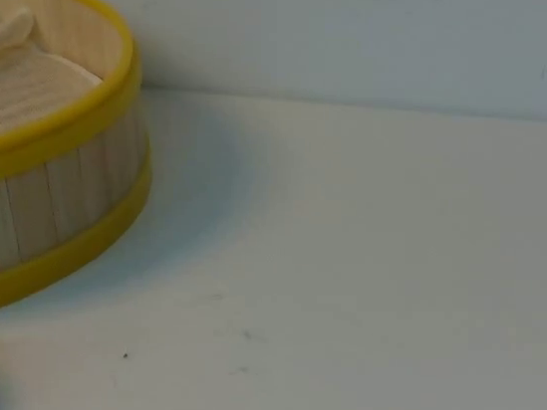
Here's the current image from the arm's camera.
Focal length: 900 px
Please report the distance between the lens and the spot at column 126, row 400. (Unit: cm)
It's 34 centimeters away.
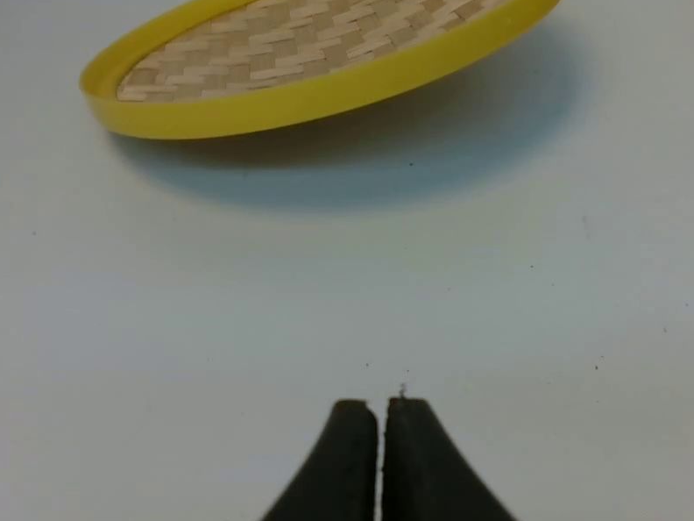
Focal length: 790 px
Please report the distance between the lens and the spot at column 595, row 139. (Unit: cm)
It's 39 centimeters away.
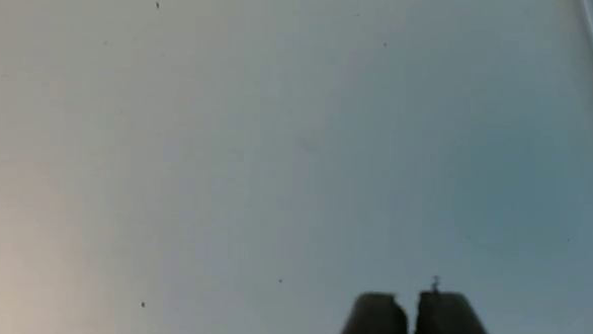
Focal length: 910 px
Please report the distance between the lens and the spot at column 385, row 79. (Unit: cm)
It's 30 centimeters away.
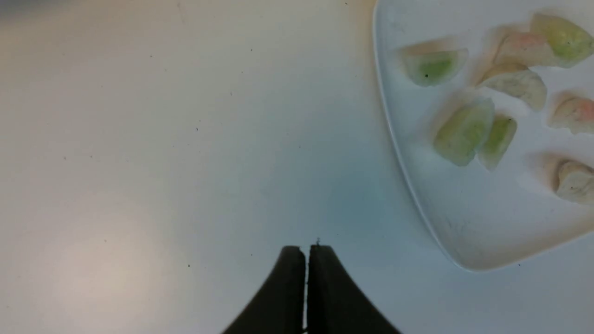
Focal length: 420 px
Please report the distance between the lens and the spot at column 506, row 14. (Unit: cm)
It's 34 centimeters away.
